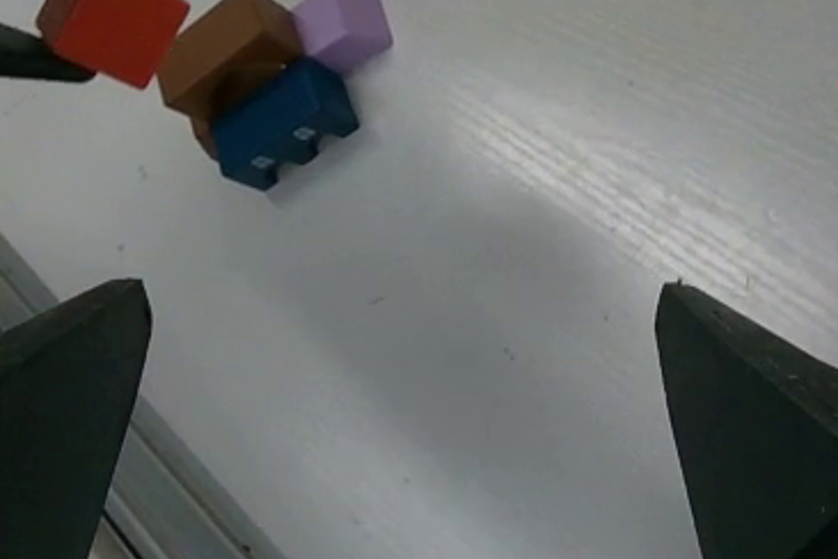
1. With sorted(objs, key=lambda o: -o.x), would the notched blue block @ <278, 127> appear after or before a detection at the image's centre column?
after
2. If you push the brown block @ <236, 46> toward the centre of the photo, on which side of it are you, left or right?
left
